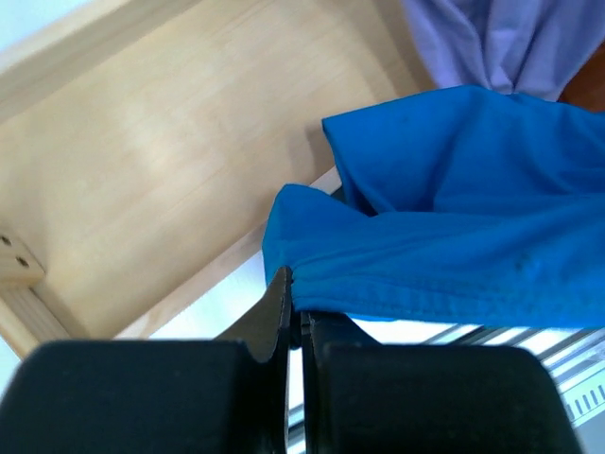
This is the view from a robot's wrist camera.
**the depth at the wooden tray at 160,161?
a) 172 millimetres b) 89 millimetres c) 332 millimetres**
c) 332 millimetres

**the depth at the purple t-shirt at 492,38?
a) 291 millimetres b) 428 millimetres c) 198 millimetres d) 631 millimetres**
a) 291 millimetres

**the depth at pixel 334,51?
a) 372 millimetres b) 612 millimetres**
a) 372 millimetres

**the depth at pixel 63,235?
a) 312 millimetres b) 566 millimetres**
a) 312 millimetres

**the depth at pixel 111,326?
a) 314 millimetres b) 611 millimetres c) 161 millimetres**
a) 314 millimetres

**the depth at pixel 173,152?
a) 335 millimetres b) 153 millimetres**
a) 335 millimetres

